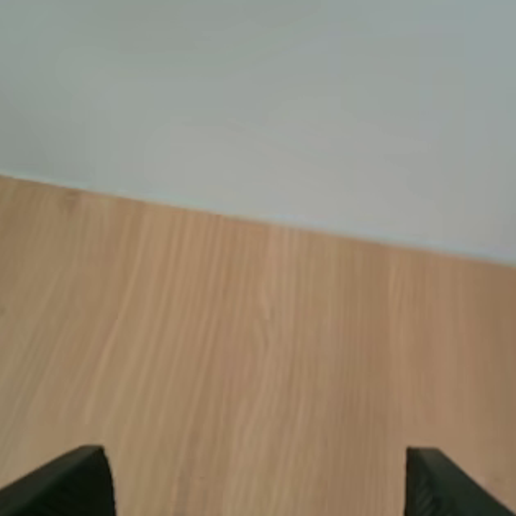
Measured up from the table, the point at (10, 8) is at 0.12 metres.
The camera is 0.31 metres above the table.
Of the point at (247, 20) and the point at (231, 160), the point at (247, 20) is higher.
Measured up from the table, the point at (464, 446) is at 0.00 metres.
